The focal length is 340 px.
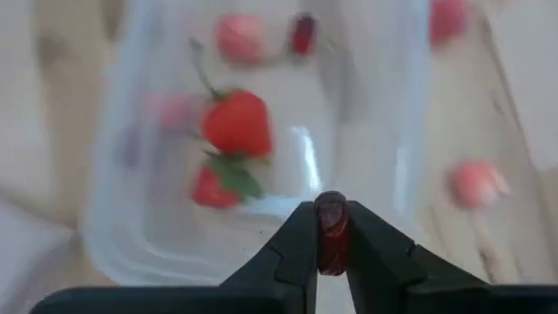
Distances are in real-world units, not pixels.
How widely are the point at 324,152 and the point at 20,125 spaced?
0.624ft

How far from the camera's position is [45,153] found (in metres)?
0.22

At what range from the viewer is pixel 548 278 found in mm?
213

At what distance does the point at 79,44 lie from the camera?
0.23 m

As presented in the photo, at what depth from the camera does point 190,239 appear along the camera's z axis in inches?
8.31

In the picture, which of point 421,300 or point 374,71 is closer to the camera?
point 421,300

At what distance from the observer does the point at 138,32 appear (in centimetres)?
22.9

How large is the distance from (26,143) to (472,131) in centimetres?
28.8

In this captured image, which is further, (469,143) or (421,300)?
(469,143)

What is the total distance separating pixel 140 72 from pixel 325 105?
122 millimetres

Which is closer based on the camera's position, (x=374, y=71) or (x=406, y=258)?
(x=406, y=258)

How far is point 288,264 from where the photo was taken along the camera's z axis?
0.218 feet

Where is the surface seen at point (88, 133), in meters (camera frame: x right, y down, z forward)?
(-0.119, -0.015, 0.219)

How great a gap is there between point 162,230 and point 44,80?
12.2cm

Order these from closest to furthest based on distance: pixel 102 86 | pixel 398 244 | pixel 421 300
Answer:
1. pixel 421 300
2. pixel 398 244
3. pixel 102 86

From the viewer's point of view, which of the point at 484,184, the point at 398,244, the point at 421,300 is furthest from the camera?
the point at 484,184

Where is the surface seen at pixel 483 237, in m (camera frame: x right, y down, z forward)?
(0.134, 0.053, 0.216)

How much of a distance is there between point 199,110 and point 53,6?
120mm

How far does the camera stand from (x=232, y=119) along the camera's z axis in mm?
184

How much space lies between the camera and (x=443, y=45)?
0.23 meters

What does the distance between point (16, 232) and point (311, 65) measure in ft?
0.66

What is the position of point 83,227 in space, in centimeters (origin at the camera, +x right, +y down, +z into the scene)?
(-11.7, 4.2, 21.0)

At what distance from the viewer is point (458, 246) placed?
21.4 centimetres
